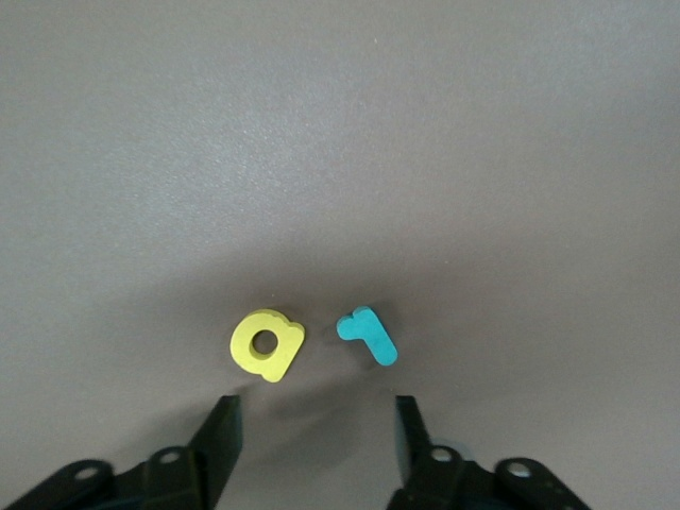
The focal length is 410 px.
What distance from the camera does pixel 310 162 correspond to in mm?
159

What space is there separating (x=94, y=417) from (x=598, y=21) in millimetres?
257

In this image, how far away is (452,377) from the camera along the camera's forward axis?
0.173 metres

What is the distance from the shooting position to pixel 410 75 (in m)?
0.161

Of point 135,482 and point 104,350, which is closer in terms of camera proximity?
point 135,482

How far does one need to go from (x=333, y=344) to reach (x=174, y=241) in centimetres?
7.3

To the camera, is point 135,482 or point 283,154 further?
point 283,154

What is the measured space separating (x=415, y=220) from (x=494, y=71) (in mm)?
68

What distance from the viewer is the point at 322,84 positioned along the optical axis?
158 millimetres

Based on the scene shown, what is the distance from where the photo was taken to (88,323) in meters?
0.154

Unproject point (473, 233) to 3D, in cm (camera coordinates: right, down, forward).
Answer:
(5.4, -1.1, 17.0)

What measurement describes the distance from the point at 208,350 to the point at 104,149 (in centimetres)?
8.4

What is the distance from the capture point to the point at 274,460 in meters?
0.167

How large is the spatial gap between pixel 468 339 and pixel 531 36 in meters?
0.127

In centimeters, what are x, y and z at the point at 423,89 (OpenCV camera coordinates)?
(3.2, -6.7, 16.2)

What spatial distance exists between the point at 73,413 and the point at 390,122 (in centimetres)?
16.6

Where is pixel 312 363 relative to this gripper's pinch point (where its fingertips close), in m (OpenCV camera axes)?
(-0.002, -0.020, 0.002)

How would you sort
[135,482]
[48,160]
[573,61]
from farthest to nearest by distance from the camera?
[573,61] → [48,160] → [135,482]

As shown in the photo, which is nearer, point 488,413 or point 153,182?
point 153,182

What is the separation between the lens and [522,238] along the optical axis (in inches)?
6.78

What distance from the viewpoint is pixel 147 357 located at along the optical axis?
0.158 metres

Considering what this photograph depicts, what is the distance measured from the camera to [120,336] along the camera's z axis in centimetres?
15.6

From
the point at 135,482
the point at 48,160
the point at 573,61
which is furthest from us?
the point at 573,61

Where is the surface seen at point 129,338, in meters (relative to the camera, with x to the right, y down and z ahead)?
(-0.082, 0.030, 0.156)

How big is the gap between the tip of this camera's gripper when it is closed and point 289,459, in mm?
23

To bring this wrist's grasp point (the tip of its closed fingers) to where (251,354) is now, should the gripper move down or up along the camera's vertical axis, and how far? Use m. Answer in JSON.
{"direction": "up", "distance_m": 0.026}

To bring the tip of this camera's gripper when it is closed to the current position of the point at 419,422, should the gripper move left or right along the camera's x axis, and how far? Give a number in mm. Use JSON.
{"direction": "right", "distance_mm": 35}
